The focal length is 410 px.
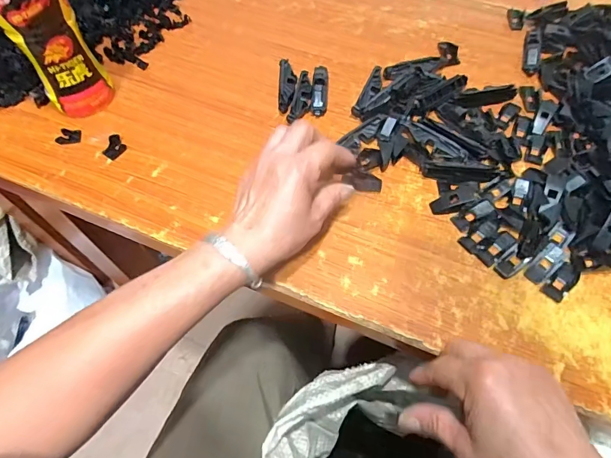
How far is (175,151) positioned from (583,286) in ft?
1.380

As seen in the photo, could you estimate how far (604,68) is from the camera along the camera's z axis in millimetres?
463

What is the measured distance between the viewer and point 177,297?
29.8 cm

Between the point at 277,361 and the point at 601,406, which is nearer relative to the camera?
the point at 601,406

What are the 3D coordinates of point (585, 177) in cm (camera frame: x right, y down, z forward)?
(27.2, -5.0, 39.9)

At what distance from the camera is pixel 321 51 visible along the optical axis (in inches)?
20.99

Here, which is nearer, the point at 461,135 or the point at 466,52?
the point at 461,135

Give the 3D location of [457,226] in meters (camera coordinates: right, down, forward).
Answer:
(0.147, -0.003, 0.397)

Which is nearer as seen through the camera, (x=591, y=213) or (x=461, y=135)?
(x=591, y=213)

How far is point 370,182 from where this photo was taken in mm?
425

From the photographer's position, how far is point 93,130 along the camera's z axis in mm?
475

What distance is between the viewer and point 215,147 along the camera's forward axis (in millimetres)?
458

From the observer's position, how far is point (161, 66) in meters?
0.525

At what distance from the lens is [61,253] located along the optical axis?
0.886 metres

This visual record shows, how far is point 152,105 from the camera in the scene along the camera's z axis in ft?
1.615

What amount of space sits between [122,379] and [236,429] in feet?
0.597

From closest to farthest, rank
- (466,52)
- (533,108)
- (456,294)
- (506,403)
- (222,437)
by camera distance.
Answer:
(506,403)
(456,294)
(222,437)
(533,108)
(466,52)

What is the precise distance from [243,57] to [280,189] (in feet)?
0.925

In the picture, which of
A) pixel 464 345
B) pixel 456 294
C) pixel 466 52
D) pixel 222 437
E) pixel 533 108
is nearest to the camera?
pixel 464 345

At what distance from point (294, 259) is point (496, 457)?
216 millimetres

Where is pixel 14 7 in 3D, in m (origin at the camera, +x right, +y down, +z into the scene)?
(-0.261, -0.199, 0.369)

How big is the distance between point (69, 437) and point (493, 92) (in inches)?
20.29

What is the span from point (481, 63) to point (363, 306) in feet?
1.180
